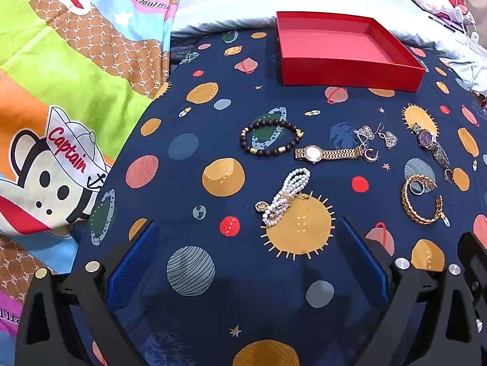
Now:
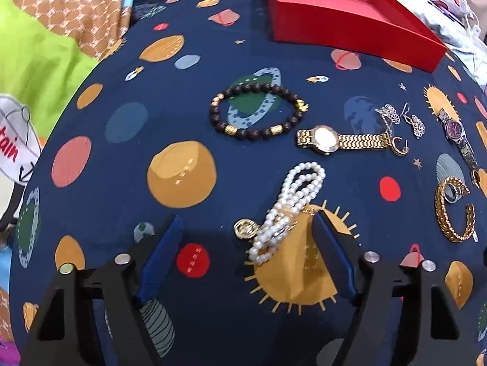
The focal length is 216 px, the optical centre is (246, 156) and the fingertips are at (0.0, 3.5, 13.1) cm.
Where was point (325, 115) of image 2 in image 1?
[315, 138]
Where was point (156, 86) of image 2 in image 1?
[202, 122]
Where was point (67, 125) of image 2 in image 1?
[135, 147]
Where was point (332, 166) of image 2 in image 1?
[318, 170]
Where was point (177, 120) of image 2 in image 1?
[219, 145]
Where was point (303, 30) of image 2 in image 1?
[304, 75]
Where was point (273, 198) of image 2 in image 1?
[278, 189]
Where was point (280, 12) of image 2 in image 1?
[285, 64]
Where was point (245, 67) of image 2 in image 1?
[262, 106]
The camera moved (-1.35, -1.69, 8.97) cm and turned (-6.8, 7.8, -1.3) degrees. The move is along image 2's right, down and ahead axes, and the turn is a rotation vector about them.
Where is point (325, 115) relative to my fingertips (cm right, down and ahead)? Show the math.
Match in image 1: (315, 138)
Lens distortion: small
Corrected for the turn = (315, 138) rotated by (6.8, -7.8, 1.3) degrees = (285, 114)
Parallax in x = 285 - 325 = -40 px
Pixels from centre = 285 - 246 = 39 px
Depth = (focal length × move right - pixels from centre × move ahead) / parallax = (216 × (-1.35) - 39 × 8.97) / (-40) = (-291.6 - 349.83) / (-40) = -641.43 / (-40) = 16.0 cm
Right of the camera ≈ 6.3 cm
Down from the camera ≈ -3.2 cm
From the fingertips = (right, down, depth) - fingertips = (6.3, -3.2, 16.0) - (0.0, 3.5, 13.1) = (6.3, -6.7, 2.9) cm
Between the fingers? no
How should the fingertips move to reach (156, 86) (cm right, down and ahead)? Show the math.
Match in image 1: (202, 122)
Lens distortion: too large to triangulate
Depth ≈ 17.6 cm
Right of the camera ≈ -8.1 cm
Down from the camera ≈ -6.3 cm
From the fingertips = (right, down, depth) - fingertips = (-8.1, -6.3, 17.6) - (0.0, 3.5, 13.1) = (-8.1, -9.8, 4.5) cm
Between the fingers? no
